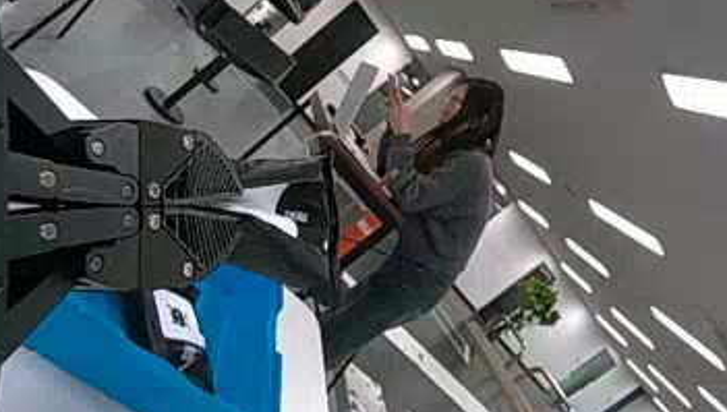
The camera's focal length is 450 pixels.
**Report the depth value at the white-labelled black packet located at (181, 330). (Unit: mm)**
Roughly 451 millimeters from the viewpoint.

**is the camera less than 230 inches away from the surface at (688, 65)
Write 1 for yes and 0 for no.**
1

